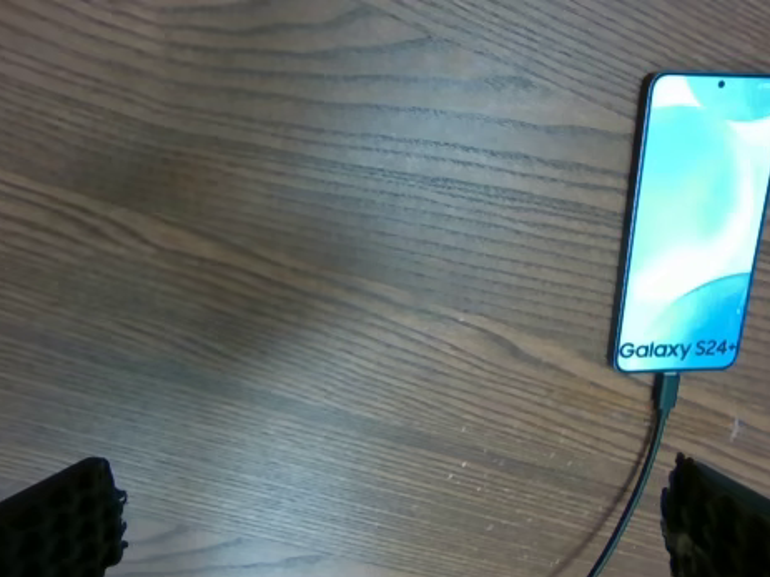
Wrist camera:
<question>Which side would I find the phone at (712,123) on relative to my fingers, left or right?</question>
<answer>right</answer>
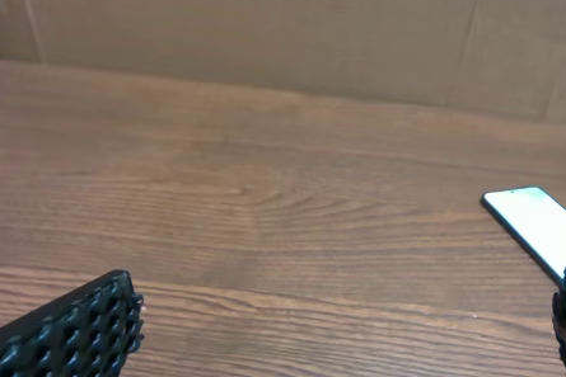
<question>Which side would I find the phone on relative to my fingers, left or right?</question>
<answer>right</answer>
